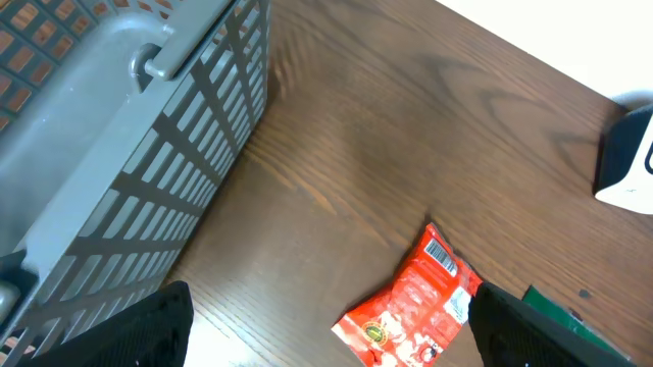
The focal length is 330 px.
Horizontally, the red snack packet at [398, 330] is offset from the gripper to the right.
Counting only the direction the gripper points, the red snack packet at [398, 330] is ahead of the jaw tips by 7 in.
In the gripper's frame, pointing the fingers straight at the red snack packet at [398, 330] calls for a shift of 3 in right and 9 in down.
